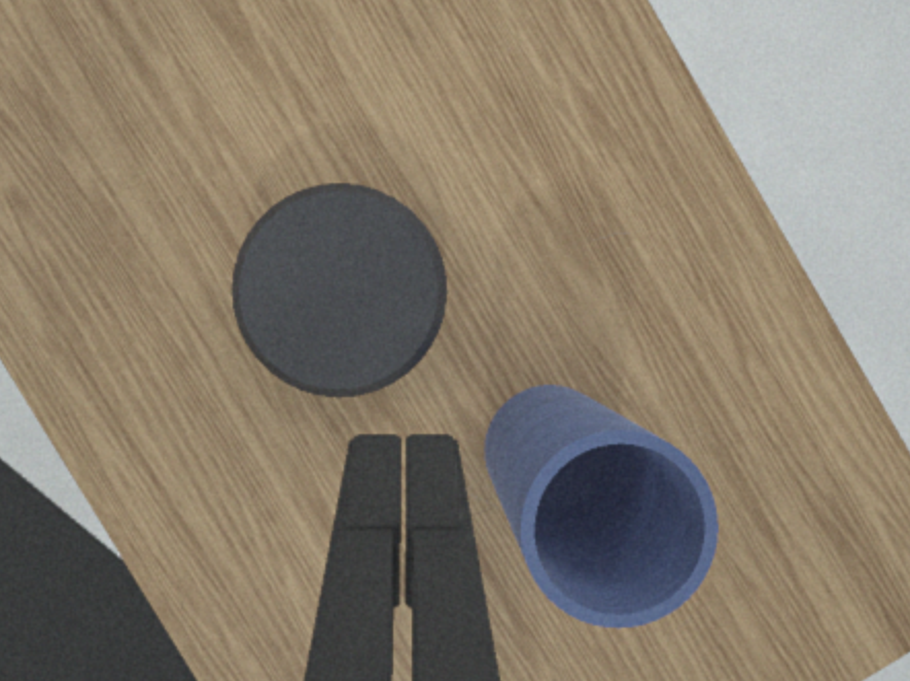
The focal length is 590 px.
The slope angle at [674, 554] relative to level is 90°.
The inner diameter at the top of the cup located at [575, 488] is 5.3 cm.
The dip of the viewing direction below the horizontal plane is 83°.
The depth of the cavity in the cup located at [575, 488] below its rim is 8.2 cm.
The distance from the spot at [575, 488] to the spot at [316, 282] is 14.7 cm.
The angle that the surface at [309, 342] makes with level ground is 0°.
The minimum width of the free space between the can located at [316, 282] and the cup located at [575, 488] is 4.4 cm.
